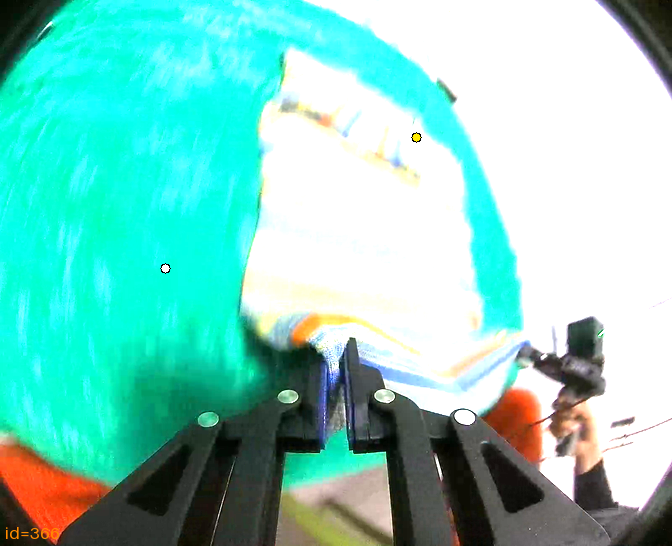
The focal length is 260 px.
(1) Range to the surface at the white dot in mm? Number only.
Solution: 139
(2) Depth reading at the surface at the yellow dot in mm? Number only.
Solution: 399
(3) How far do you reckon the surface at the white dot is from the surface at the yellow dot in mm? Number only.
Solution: 440
